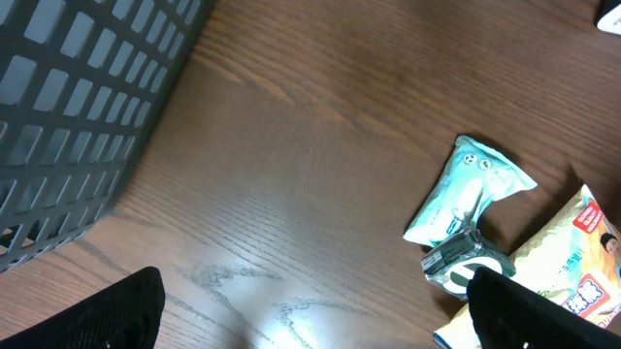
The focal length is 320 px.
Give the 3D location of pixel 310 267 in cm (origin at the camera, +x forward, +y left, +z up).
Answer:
(34.4, 0.3, -10.0)

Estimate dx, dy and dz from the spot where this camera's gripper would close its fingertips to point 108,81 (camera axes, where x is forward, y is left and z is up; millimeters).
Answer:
(124, 142, 99)

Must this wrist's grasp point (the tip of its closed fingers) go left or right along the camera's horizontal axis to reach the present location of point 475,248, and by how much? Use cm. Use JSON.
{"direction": "right", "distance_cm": 15.0}

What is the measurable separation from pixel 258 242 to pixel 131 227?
14.2 cm

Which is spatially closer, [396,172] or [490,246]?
[490,246]

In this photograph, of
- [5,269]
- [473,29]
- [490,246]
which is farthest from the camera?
[473,29]

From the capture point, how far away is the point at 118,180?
319 mm

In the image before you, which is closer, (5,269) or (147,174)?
(5,269)

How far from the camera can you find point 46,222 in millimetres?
230

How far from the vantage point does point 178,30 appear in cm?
28.1

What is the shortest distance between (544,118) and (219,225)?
0.370 m

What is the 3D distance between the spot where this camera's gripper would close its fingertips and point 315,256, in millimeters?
254

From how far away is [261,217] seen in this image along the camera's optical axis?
1.126 ft

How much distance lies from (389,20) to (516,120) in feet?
0.570

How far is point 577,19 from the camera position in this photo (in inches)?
13.09

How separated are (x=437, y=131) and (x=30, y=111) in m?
0.332

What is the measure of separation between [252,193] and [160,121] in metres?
0.127

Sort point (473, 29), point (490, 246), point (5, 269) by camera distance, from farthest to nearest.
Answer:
1. point (473, 29)
2. point (490, 246)
3. point (5, 269)

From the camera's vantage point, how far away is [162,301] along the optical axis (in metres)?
0.099

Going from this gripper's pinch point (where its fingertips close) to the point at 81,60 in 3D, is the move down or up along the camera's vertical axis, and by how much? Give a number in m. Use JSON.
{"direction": "up", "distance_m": 0.102}

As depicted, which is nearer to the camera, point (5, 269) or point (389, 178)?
point (5, 269)

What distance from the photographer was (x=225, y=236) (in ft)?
1.129

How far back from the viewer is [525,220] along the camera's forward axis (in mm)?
339

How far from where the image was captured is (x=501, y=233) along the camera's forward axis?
340 millimetres

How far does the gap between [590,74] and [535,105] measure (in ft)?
0.219

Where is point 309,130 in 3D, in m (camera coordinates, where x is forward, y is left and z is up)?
(0.340, 0.004, 0.048)

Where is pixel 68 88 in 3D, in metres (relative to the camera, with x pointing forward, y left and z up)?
(0.185, 0.145, 0.052)
